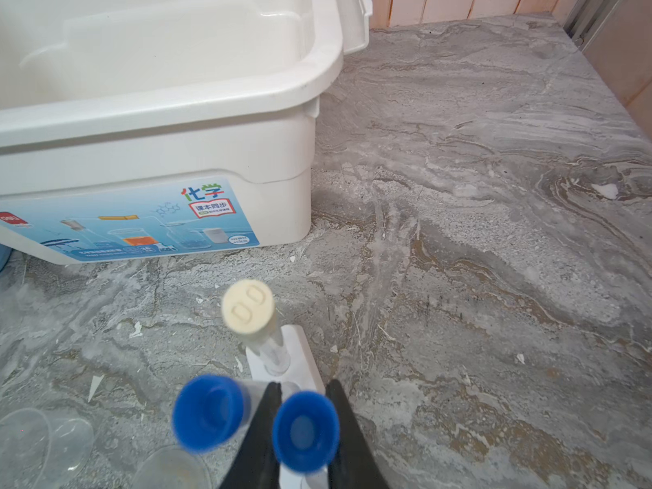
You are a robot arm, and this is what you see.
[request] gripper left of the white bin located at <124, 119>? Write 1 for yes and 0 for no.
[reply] 0
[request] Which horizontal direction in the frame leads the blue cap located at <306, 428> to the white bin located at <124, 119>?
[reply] Left.
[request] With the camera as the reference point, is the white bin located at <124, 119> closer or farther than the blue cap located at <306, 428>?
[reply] Farther.
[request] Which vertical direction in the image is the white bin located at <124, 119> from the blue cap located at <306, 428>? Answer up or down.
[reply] Up.
